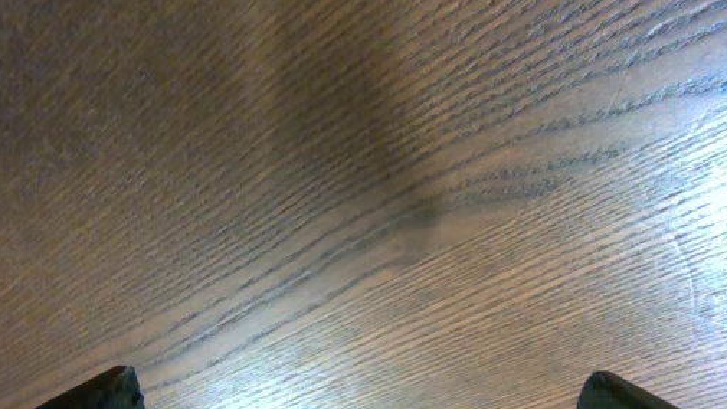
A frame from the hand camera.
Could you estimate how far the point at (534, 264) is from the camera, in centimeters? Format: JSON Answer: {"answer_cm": 13.8}
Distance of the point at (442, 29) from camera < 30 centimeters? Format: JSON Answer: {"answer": true}
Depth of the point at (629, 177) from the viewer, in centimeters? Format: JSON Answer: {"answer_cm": 12.3}
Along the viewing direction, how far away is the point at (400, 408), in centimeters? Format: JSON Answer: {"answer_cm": 17.0}
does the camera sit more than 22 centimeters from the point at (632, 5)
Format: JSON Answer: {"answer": false}
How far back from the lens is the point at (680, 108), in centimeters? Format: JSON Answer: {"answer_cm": 11.5}
